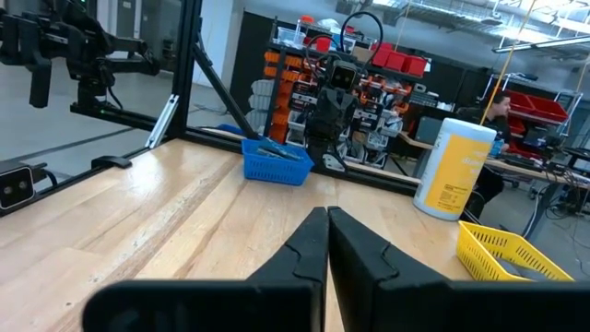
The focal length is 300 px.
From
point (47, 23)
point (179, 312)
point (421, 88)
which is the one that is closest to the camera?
point (179, 312)

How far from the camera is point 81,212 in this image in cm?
39.5

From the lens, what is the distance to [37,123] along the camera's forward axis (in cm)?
272.0

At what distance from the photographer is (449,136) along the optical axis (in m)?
0.63

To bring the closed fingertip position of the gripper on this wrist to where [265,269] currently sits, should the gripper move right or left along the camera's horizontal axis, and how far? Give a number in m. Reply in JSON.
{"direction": "left", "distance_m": 0.017}

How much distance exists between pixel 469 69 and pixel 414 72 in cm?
194.8

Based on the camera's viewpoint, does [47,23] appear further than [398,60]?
No

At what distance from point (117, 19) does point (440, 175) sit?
4.52 m

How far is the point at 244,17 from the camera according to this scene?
3.47 metres

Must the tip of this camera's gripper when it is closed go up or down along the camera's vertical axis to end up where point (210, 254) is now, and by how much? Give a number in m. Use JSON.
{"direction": "down", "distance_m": 0.091}

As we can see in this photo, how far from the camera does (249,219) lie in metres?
0.48

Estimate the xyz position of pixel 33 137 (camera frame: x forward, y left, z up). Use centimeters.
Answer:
(241.7, 212.1, 24.3)

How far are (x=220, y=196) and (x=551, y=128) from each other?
4397 mm

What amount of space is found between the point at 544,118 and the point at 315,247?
455.1 cm

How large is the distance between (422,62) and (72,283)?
2.22 metres

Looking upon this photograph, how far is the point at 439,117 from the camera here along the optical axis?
6.749 feet

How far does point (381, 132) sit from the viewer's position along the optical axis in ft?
6.84

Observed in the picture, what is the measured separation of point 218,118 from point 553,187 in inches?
131.26

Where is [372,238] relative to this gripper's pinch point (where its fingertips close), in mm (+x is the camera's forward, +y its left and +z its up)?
(-30, -10, 0)

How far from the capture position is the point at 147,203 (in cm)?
45.4

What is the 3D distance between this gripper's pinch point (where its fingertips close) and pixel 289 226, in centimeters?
39.1

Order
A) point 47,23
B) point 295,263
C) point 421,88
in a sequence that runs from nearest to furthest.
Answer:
point 295,263, point 47,23, point 421,88

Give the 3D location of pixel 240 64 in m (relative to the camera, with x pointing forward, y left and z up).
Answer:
(3.510, 0.647, 1.210)

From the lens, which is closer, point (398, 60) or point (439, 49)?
point (398, 60)

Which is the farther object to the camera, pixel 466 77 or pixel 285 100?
pixel 466 77

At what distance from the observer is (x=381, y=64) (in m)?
2.04

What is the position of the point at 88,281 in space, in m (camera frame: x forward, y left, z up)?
(0.296, 0.205, -0.113)
